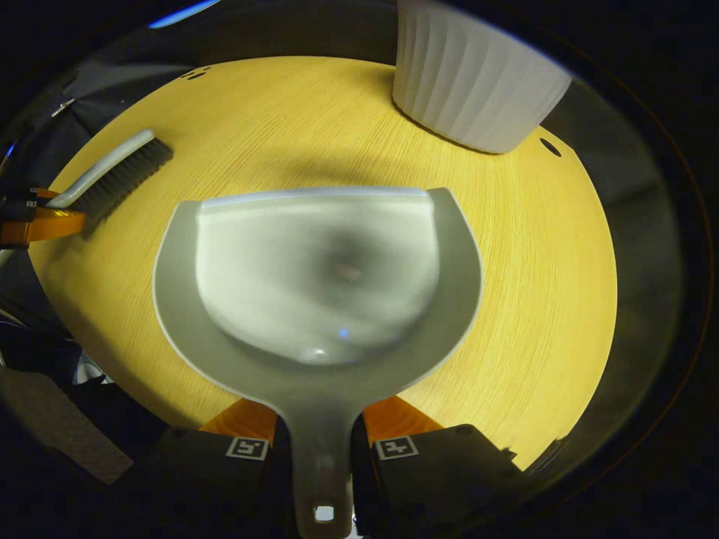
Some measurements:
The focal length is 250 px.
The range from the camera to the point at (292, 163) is 19.4 cm.
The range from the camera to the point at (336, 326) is 14.7 cm.
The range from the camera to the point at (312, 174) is 19.2 cm.
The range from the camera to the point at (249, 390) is 9.5 cm.
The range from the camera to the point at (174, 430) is 4.9 cm.
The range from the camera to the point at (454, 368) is 15.6 cm.
